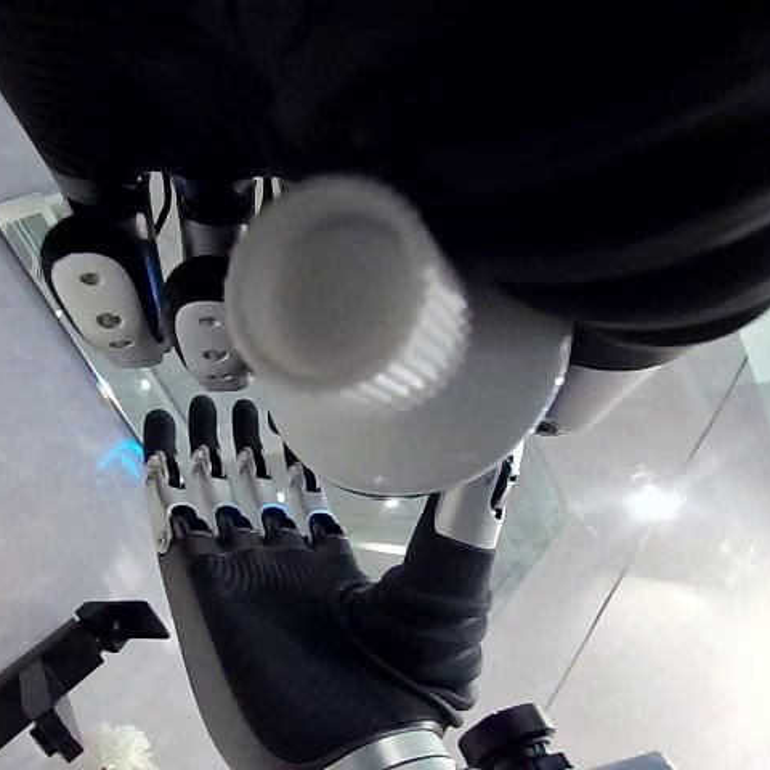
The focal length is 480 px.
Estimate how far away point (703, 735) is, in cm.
97.9
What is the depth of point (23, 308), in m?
0.433
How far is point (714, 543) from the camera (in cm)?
112.5
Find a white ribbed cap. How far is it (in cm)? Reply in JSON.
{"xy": [344, 297], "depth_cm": 6.0}
